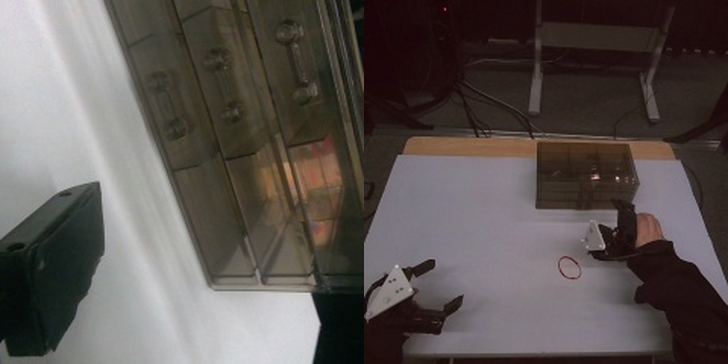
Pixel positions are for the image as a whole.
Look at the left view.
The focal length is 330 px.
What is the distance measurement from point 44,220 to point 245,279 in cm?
14.9

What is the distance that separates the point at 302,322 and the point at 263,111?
0.898 feet

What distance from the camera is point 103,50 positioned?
0.169 m

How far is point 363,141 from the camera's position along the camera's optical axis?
137mm

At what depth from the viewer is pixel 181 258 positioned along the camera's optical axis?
19.5 cm

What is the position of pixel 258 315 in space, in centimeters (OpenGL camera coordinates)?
(6.2, -10.9, -26.3)

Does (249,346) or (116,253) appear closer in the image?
(116,253)

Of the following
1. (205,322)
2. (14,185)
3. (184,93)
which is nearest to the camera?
(14,185)

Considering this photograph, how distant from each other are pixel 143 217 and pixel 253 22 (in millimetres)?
107

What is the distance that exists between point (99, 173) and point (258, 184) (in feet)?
0.261

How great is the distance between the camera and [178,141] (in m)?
0.182

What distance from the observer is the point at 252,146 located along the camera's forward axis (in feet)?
0.536

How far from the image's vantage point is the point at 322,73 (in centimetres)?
13.5

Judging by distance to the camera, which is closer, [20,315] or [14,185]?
[20,315]

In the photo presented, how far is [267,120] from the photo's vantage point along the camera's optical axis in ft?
0.508

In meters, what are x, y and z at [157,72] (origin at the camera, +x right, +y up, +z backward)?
(-0.013, 0.057, -0.173)

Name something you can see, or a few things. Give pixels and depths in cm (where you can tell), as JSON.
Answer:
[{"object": "drawer box", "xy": [247, 152], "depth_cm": 16.6}, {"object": "clear bar handle", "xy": [294, 62]}]

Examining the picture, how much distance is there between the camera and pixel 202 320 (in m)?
0.202
